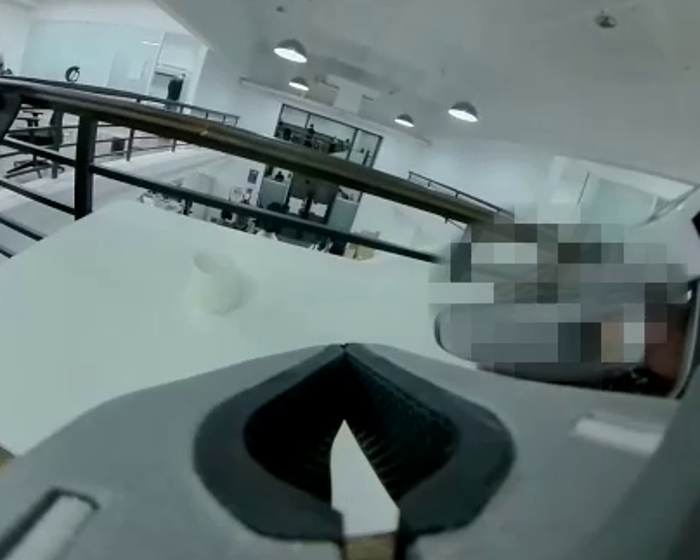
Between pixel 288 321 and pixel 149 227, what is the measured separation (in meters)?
0.387

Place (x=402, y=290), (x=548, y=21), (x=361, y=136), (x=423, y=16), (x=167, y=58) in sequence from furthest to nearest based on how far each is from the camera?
(x=361, y=136), (x=167, y=58), (x=423, y=16), (x=548, y=21), (x=402, y=290)

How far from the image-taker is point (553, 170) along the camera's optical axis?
161.29 inches

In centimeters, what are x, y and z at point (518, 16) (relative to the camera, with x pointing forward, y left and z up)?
(195.3, -229.4, 325.1)

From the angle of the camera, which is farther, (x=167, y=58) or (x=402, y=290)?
(x=167, y=58)

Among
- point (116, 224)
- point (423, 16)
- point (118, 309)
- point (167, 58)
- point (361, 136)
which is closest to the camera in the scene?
point (118, 309)

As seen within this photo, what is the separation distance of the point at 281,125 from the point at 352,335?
7071mm

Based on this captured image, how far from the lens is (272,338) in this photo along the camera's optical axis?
39.4 cm

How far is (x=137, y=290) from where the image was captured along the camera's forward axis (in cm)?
34.9

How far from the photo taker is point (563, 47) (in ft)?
6.730

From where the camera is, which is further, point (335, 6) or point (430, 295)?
point (335, 6)

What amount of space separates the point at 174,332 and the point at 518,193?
237.65 inches

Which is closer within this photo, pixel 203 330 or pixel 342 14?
pixel 203 330

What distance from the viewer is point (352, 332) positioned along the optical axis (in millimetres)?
480

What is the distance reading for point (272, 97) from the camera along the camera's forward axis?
18.242 ft

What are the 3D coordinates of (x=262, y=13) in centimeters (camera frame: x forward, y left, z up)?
(285.1, 151.6, 444.5)

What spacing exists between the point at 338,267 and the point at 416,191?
345 millimetres

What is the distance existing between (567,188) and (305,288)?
18.747 ft

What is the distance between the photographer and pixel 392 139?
6.390 meters

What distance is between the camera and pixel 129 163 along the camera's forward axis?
98.52 inches

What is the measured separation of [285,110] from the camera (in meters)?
5.713

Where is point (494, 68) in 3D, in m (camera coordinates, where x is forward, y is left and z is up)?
(3.197, -2.558, 3.463)

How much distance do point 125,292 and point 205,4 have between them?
428.4 centimetres
